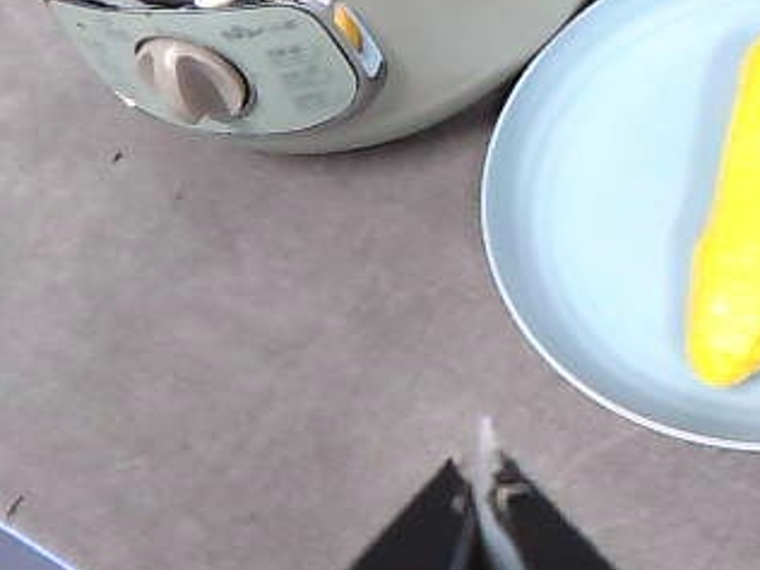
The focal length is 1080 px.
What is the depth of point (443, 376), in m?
0.40
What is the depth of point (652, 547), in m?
0.35
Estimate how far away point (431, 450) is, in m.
0.38
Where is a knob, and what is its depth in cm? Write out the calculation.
Location: (198, 85)
Edge pixels: (151, 39), (231, 119)
Span in the image = sqrt((231 - 151)^2 + (119 - 39)^2) = 113 px
Real span: about 3.7 cm
Distance = focal length * real span / span in the image = 1080 * 3.7 / 113 = 35.4 cm
